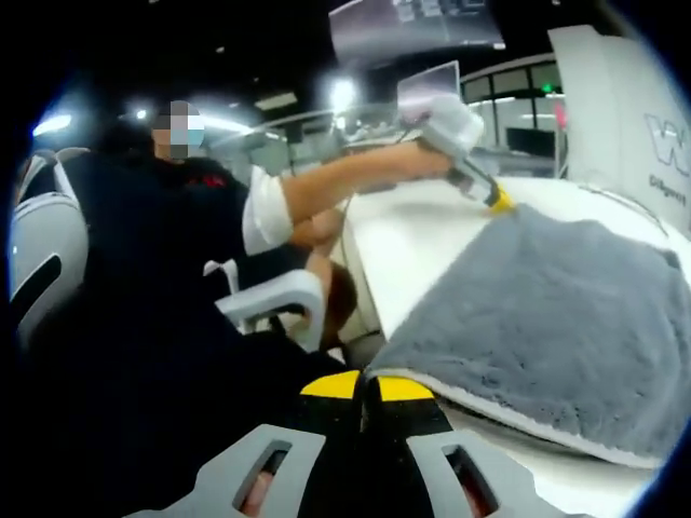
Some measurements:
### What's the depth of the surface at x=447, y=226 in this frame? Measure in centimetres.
29.5 centimetres

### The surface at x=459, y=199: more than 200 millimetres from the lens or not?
Yes

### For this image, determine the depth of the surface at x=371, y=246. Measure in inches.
10.6 inches

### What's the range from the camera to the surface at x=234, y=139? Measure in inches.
138.2 inches

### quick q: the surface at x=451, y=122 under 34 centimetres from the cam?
Yes

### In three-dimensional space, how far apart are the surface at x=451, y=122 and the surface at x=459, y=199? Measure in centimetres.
21.8 centimetres

